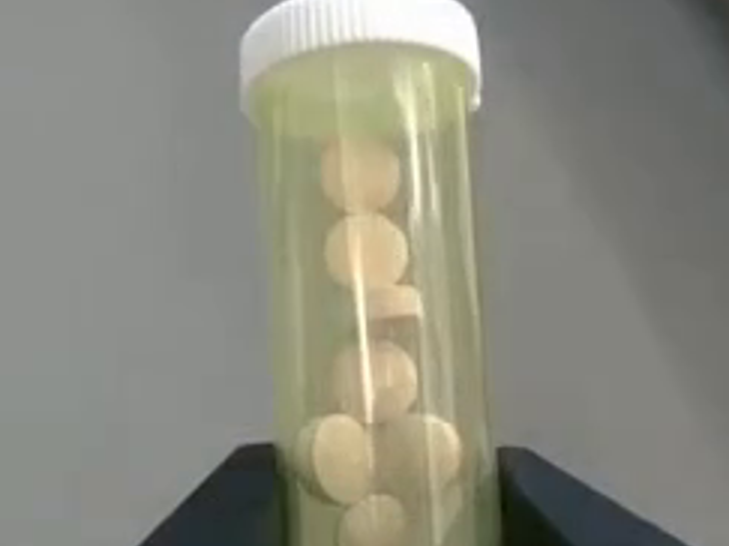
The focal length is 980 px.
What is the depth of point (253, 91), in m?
0.103
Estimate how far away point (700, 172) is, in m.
0.288
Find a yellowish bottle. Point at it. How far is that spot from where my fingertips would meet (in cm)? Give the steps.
Where the fingertips would meet: at (409, 501), depth ≈ 10.9 cm
Yellowish bottle: at (364, 49), depth ≈ 9.9 cm
Ahead = object depth - fingertip depth = 9.9 - 10.9 = -1.0 cm
Right of the fingertips ≈ -0.5 cm
Down from the fingertips ≈ -4.7 cm
Total distance = sqrt(ahead^2 + right^2 + down^2) = sqrt((-1.0)^2 + (-0.5)^2 + (-4.7)^2) = 4.8 cm
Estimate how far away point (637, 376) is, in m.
0.262
